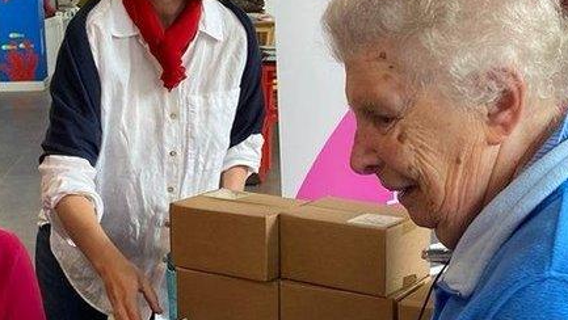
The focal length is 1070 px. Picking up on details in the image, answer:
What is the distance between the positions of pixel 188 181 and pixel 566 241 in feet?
5.55

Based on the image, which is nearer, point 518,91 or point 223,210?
point 518,91

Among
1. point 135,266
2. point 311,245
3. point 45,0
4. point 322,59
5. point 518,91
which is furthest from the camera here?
point 45,0

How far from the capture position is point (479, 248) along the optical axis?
0.93 meters

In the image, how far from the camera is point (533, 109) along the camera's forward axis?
965mm

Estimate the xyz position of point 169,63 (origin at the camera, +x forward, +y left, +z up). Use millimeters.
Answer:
(2392, 252, 213)

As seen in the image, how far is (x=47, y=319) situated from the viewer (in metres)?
2.46

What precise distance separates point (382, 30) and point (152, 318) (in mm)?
1665

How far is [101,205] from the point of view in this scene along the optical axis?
234cm

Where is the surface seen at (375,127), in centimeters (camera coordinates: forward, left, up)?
(100, -9, 3)

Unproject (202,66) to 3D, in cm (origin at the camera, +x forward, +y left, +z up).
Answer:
(247, 19, 21)

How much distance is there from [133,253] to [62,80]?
1.41 ft

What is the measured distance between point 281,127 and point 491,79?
2559 millimetres

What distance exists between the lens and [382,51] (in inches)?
38.4

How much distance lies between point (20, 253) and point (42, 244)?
34cm

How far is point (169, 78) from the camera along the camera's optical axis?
2402 mm

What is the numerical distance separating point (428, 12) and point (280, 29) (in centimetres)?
249

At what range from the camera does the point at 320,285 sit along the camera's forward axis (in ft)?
6.28

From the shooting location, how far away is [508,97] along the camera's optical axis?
951 millimetres

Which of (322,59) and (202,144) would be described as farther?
(322,59)

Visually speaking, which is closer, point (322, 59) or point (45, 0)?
point (322, 59)

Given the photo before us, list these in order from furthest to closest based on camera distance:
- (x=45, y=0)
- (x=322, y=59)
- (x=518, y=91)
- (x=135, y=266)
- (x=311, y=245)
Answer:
(x=45, y=0) → (x=322, y=59) → (x=135, y=266) → (x=311, y=245) → (x=518, y=91)

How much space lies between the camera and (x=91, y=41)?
237 centimetres
